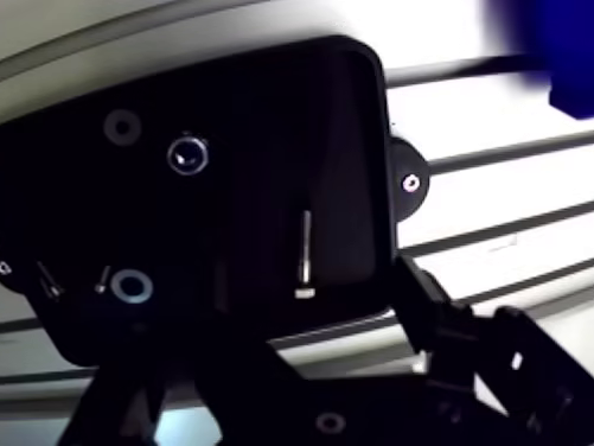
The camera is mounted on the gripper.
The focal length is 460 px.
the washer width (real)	2.4 cm
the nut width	1.8 cm
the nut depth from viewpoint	20.1 cm
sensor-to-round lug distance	21.1 cm
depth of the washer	24.2 cm
